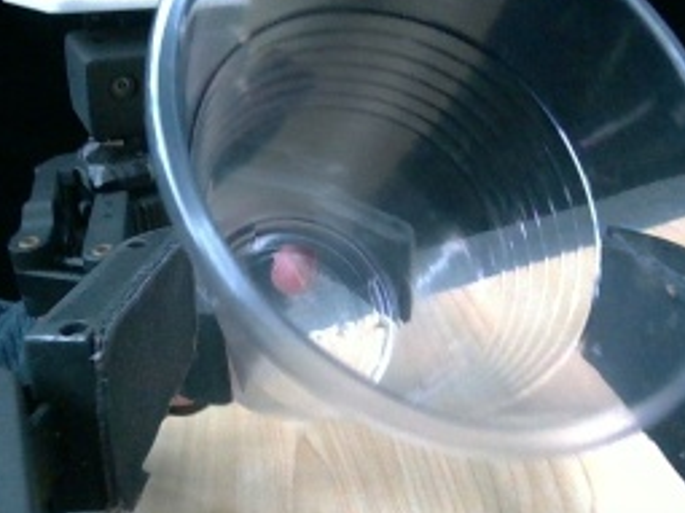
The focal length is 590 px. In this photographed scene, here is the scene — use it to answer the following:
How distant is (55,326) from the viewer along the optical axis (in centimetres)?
6.7

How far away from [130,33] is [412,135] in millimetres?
115

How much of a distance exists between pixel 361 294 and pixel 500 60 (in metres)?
0.07

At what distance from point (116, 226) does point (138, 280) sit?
0.292 feet

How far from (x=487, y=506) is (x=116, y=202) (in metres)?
0.22

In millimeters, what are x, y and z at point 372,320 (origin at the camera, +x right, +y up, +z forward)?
(8, -16, 151)

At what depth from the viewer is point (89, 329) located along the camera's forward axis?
66 millimetres

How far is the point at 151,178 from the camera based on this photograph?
7.63 inches

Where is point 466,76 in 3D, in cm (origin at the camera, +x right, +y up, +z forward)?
(2.4, 3.5, 11.3)

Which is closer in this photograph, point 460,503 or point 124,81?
point 124,81

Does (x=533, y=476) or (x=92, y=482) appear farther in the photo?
(x=533, y=476)

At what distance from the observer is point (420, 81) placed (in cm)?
11.7

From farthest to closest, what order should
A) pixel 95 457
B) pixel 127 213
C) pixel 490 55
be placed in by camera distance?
1. pixel 127 213
2. pixel 490 55
3. pixel 95 457

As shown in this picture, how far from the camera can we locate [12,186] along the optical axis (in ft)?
2.76

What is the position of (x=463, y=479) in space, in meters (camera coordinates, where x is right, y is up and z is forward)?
(0.060, -0.111, 0.295)

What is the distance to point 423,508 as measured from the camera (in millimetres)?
288

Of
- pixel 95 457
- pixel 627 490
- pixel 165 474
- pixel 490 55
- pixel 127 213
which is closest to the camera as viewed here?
pixel 95 457

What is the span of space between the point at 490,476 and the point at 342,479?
77 millimetres

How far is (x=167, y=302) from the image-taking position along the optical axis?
8.4 centimetres

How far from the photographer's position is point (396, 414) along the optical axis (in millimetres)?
54

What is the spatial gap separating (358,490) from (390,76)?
0.807 ft

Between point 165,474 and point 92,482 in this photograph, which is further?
point 165,474

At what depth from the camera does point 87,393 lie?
0.07 metres
